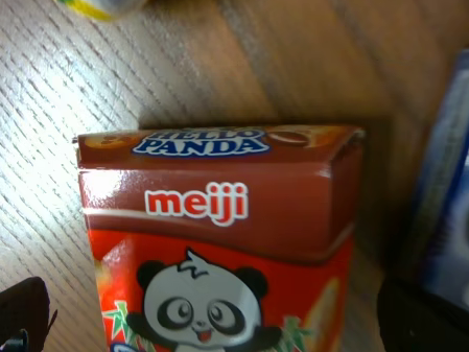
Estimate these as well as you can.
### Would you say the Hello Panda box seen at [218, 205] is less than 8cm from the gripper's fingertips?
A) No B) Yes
B

